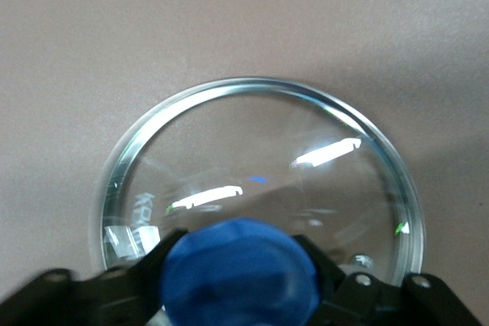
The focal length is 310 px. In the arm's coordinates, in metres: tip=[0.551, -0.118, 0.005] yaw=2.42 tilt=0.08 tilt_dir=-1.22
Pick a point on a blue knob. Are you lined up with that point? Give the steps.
Blue knob: at (239, 274)
Spot straight below the gripper: (241, 253)
Gap right in the image ≈ 0.005 m
Gap up in the image ≈ 0.011 m (measured parallel to the ground, though from here the point appears below the landing spot)
Image right, in the arm's axes = (cos(yaw), sin(yaw)) = (cos(2.42), sin(2.42)) = (-0.751, 0.661)
Image up, in the arm's axes = (-sin(yaw), cos(yaw)) = (-0.661, -0.751)
Move = gap right × image right + gap up × image up = 0.005 × (-0.751, 0.661) + 0.011 × (-0.661, -0.751) = (-0.011, -0.005) m
New position = tip + move = (0.551, -0.118) + (-0.011, -0.005) = (0.540, -0.123) m
Distance to move = √((-0.011)² + (-0.005)²) = 0.012 m
Lined up (within 0.02 m)? 0.012 < 0.02, so yes
